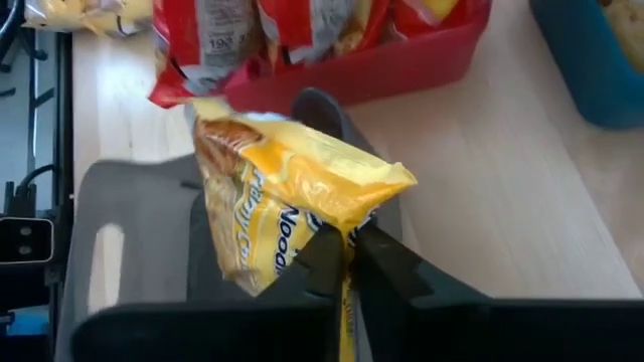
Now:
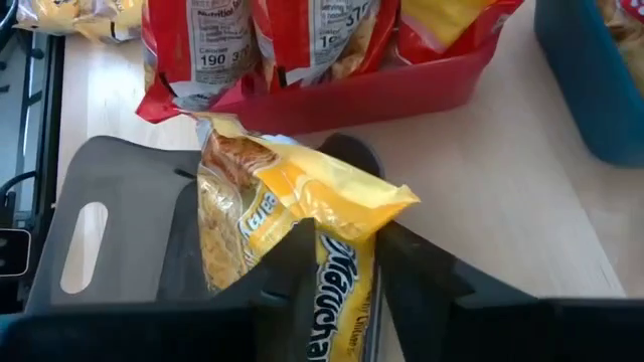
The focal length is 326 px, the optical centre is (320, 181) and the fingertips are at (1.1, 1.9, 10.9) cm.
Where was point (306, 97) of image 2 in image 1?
[309, 75]
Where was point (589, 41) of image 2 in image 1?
[577, 7]
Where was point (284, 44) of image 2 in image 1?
[287, 23]
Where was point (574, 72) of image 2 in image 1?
[566, 39]
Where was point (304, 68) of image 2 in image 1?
[307, 47]
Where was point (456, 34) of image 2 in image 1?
[449, 6]
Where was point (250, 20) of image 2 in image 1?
[253, 3]
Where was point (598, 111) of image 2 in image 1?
[588, 75]
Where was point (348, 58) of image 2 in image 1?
[348, 36]
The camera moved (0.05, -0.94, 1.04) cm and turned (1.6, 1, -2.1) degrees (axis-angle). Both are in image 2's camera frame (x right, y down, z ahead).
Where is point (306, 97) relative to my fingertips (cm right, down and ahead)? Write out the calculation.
Same point in image 1: (309, 75)
Lens distortion: small, but there's too little parallax to triangulate reliably
Depth by eye ≈ 17.5 cm
Right of the camera = (x − centre x) × depth / focal length = (306 − 320) × 17.5 / 326 = -0.8 cm
Down from the camera = (y − centre y) × depth / focal length = (97 − 181) × 17.5 / 326 = -4.5 cm
From the fingertips = (right, down, depth) − fingertips = (-0.8, -4.5, 17.5) − (1.1, 1.9, 10.9) = (-1.9, -6.4, 6.6) cm
Between the fingers? no
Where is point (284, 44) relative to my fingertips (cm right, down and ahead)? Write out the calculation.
Same point in image 1: (287, 23)
Lens distortion: small
Corrected for the turn = (287, 23) rotated by (-1.6, -1, 2.1) degrees = (287, 33)
Parallax in y = 33 − 44 = -11 px
Pixels from centre = 33 − 181 = -148 px
Depth = (focal length × move down − pixels from centre × move ahead) / parallax = (326 × (-0.94) − (-148) × 1.04) / (-11) = (-306.44 − (-153.92)) / (-11) = -152.52 / (-11) = 13.9 cm
Right of the camera = (x − centre x) × depth / focal length = (284 − 320) × 13.9 / 326 = -1.5 cm
Down from the camera = (y − centre y) × depth / focal length = (44 − 181) × 13.9 / 326 = -5.8 cm
From the fingertips = (right, down, depth) − fingertips = (-1.5, -5.8, 13.9) − (1.1, 1.9, 10.9) = (-2.6, -7.7, 3.0) cm
Between the fingers? no
